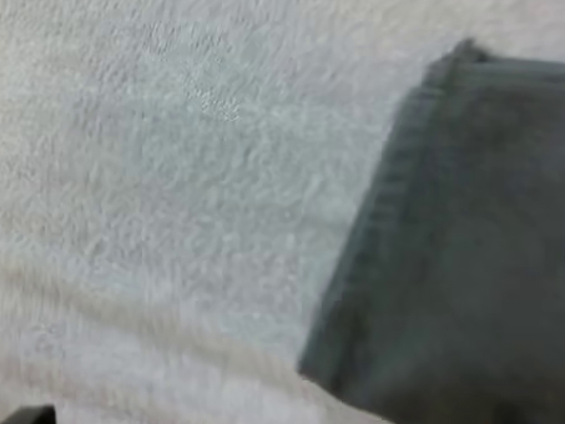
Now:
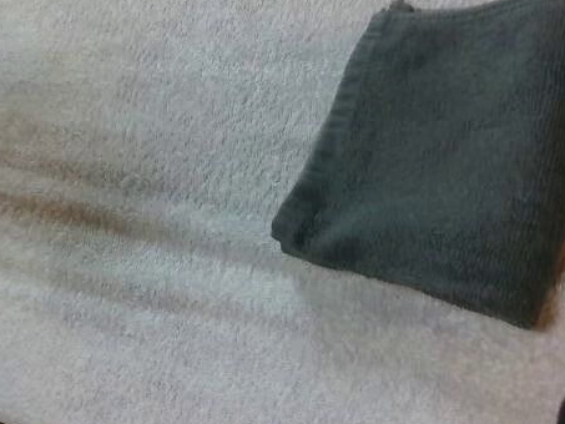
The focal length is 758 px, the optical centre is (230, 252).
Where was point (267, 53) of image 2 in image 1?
[276, 89]
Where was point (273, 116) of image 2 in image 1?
[287, 179]
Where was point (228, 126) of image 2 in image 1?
[226, 186]
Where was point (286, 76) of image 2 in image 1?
[302, 125]
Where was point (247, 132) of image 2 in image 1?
[251, 198]
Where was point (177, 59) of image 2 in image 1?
[153, 83]
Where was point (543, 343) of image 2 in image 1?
out of view
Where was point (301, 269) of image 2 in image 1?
[331, 400]
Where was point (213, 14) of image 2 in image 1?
[200, 26]
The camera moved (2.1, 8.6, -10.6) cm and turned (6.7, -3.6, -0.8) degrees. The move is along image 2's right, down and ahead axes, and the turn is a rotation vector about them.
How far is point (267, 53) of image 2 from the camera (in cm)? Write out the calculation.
In image 1: (276, 89)
Lens distortion: small
Without the rotation = (276, 89) rotated by (-6.7, 3.6, 0.8) degrees = (324, 180)
Parallax in y = 180 − 53 = 127 px
Pixels from centre = 180 − 252 = -72 px
Depth = (focal length × move down − pixels from centre × move ahead) ÷ parallax = (758 × 8.6 − (-72) × (-10.6)) ÷ 127 = (6518.8 − 763.2) ÷ 127 = 5755.6 ÷ 127 = 45.3 cm
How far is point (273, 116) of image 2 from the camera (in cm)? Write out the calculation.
In image 1: (287, 179)
Lens distortion: small
Without the rotation = (287, 179) rotated by (-6.7, 3.6, 0.8) degrees = (335, 269)
Parallax in y = 269 − 116 = 153 px
Pixels from centre = 269 − 252 = 17 px
Depth = (focal length × move down − pixels from centre × move ahead) ÷ parallax = (758 × 8.6 − 17 × (-10.6)) ÷ 153 = (6518.8 − (-180.2)) ÷ 153 = 6699 ÷ 153 = 43.8 cm
